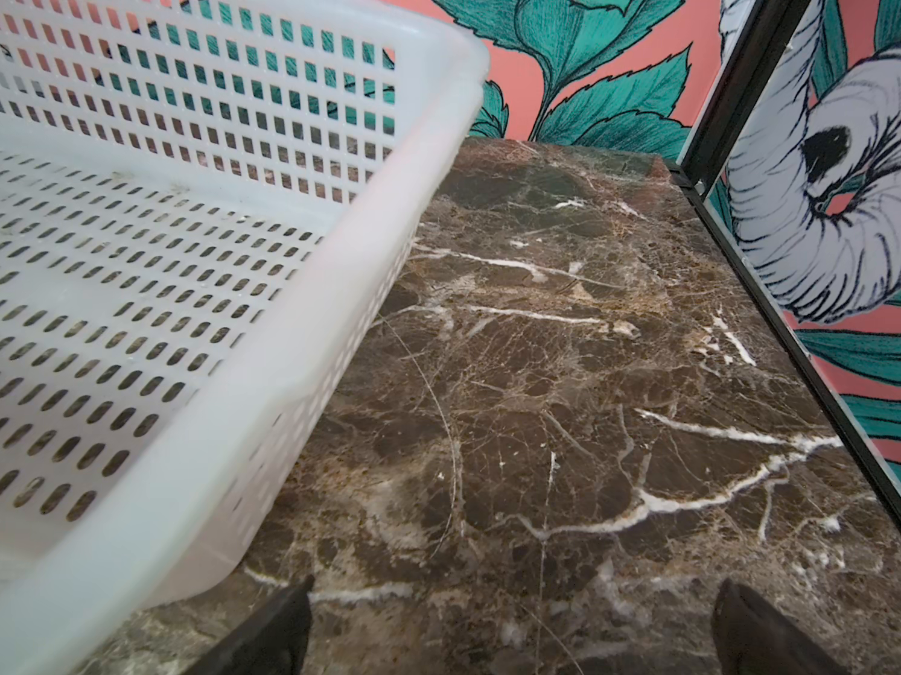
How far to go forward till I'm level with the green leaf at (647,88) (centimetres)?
That'd be 38.6 centimetres.
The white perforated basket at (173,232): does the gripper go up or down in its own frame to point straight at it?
Move up.
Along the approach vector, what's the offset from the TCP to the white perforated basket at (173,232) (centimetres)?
17.6 centimetres or so.
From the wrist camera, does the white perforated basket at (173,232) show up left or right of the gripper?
Left for the white perforated basket at (173,232).
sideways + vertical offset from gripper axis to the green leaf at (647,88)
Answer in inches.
Shift 4.8 inches to the right and 5.5 inches up.
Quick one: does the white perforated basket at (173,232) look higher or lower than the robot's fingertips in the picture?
The white perforated basket at (173,232) is higher in the picture.
